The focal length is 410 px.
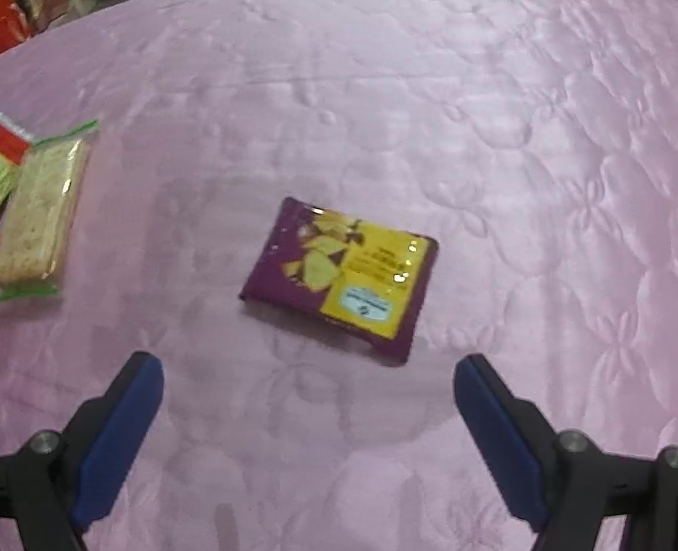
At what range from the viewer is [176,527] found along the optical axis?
142 millimetres

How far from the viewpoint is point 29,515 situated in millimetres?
46

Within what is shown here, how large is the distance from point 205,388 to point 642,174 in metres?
0.260

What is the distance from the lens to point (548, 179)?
7.59 inches

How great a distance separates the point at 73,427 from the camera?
0.235 feet

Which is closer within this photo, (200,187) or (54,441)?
(54,441)

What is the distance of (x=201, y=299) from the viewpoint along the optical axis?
7.38 inches

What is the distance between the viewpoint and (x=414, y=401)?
0.158 metres

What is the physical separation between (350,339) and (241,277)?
60mm

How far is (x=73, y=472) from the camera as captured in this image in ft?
0.198

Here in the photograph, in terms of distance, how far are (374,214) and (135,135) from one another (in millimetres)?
174

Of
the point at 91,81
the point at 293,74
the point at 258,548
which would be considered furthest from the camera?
the point at 91,81

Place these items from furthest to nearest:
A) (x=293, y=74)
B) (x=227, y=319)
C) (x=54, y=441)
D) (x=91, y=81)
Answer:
(x=91, y=81)
(x=293, y=74)
(x=227, y=319)
(x=54, y=441)

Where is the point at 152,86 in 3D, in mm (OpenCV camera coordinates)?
(-141, -143, 263)

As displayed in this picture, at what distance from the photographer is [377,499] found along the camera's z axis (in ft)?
0.469

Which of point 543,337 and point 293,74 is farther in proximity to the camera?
point 293,74

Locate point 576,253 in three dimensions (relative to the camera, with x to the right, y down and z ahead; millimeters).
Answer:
(115, -9, 174)

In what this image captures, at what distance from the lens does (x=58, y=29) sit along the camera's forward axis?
0.350 meters

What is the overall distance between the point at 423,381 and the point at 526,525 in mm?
78

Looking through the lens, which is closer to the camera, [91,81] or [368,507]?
[368,507]

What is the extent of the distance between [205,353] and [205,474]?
55 millimetres

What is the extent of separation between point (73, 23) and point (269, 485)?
52.9 centimetres

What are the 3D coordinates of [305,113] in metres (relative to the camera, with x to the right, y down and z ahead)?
(-0.019, -0.097, 0.231)
